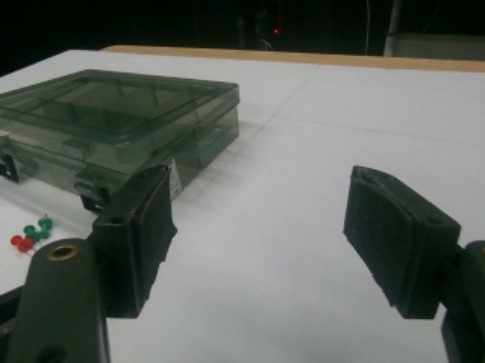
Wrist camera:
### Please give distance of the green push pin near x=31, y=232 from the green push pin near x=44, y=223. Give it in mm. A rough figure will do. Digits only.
10

